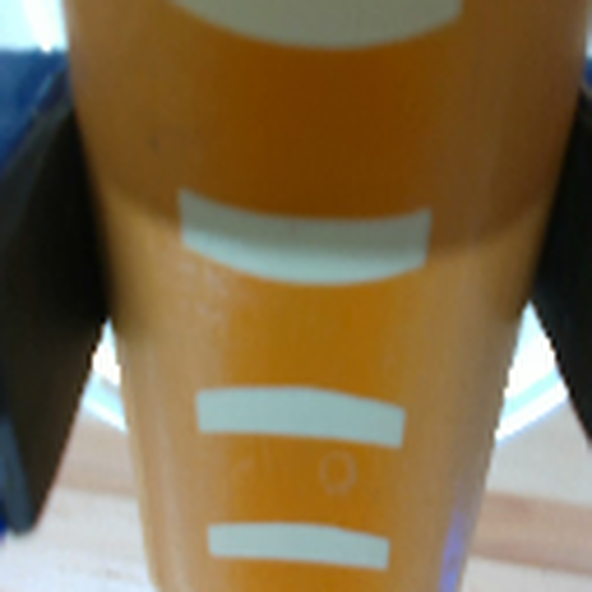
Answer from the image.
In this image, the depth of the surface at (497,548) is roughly 24.5 cm.
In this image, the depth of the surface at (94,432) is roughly 23.3 cm.
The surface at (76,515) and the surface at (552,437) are 20.0 cm apart.
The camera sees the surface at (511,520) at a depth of 23.6 cm.
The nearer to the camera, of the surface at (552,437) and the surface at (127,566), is the surface at (552,437).
